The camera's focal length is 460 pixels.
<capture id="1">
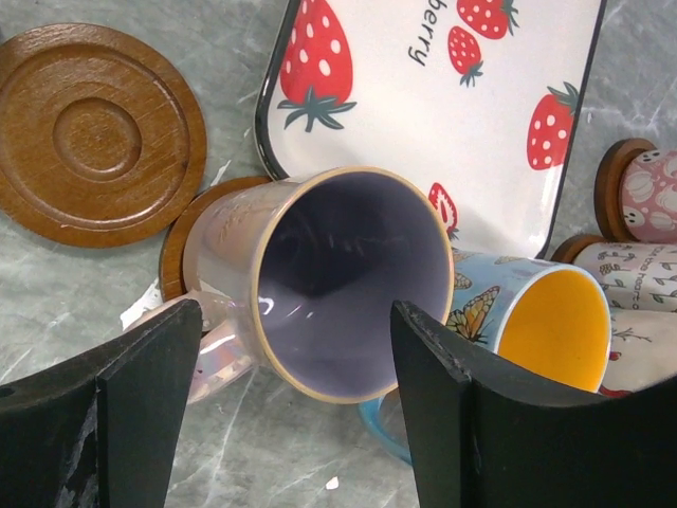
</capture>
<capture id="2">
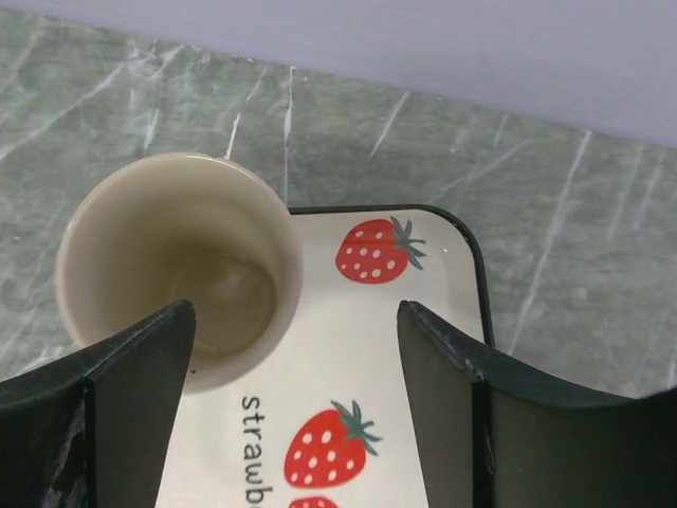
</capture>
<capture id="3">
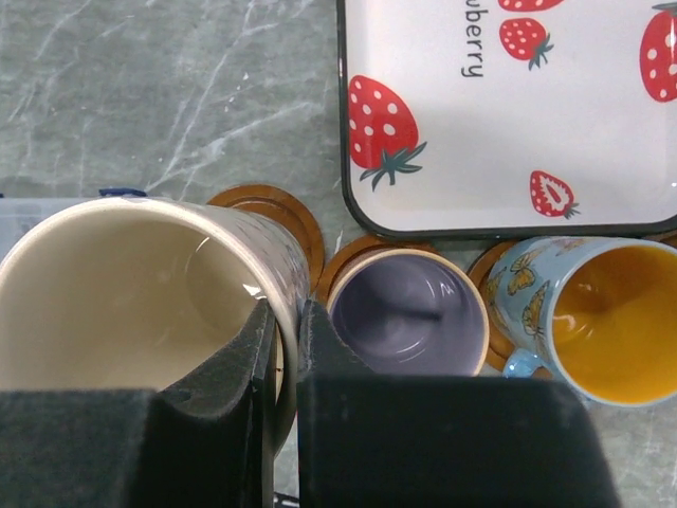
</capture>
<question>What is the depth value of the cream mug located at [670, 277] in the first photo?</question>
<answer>about 34.1 centimetres</answer>
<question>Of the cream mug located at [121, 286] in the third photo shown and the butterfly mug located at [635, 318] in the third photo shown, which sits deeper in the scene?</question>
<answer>the butterfly mug</answer>
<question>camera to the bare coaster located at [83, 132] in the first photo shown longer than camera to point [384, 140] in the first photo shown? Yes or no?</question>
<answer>no</answer>
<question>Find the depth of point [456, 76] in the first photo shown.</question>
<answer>about 34.4 centimetres</answer>
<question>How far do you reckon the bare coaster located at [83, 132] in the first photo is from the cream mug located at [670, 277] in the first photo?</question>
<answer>about 39.2 centimetres</answer>
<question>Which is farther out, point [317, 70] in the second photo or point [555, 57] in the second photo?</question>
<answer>point [317, 70] in the second photo</answer>
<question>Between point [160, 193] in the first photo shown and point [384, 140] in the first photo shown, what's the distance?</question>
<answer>about 15.4 centimetres</answer>
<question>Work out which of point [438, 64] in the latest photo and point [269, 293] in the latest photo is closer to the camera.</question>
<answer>point [269, 293] in the latest photo</answer>
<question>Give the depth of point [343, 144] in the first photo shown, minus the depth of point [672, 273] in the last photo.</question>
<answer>4.8 centimetres</answer>
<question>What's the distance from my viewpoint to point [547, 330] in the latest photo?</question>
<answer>about 23.9 centimetres</answer>
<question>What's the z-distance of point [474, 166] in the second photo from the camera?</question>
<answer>about 35.6 centimetres</answer>
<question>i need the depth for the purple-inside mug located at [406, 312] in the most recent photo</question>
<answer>about 34.9 centimetres</answer>
